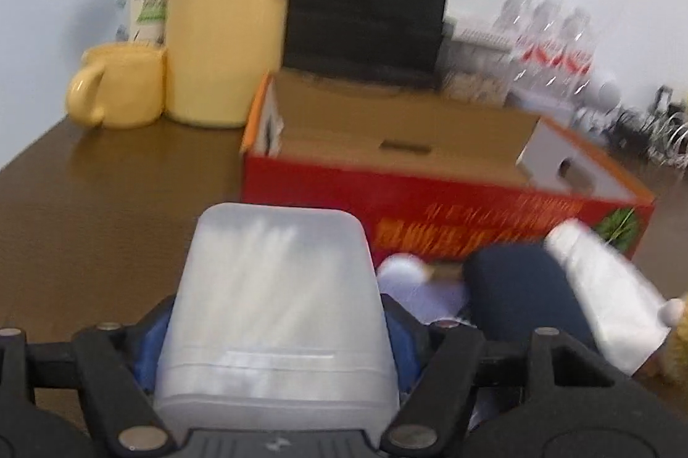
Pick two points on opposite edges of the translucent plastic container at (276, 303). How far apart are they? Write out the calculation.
Actual span ≈ 5.5 cm
Opposite edges: (171, 318), (386, 327)
Span in pixels = √((386 − 171)² + (327 − 318)²) = 215 px
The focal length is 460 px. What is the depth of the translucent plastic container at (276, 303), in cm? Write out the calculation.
Distance = focal length × actual span / span in pixels = 460 × 5.5 / 215 = 11.8 cm
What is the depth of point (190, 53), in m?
0.483
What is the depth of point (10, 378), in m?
0.072
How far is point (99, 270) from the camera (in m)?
0.273
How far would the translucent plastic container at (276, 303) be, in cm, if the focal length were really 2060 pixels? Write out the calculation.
Distance = focal length × actual span / span in pixels = 2060 × 5.5 / 215 = 52.7 cm
